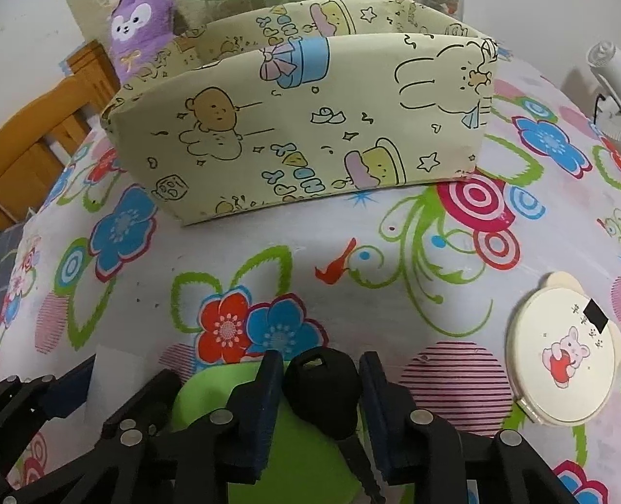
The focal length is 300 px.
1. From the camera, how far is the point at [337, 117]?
Roughly 0.128 m
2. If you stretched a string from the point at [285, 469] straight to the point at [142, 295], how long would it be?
Roughly 0.135 m
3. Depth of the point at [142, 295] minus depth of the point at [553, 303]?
Roughly 0.055 m
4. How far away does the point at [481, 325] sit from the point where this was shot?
Roughly 0.125 m
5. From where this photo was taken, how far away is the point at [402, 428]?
Roughly 0.069 m
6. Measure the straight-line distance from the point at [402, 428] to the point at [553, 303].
Roughly 0.111 m
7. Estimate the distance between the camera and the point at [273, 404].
Roughly 0.090 m
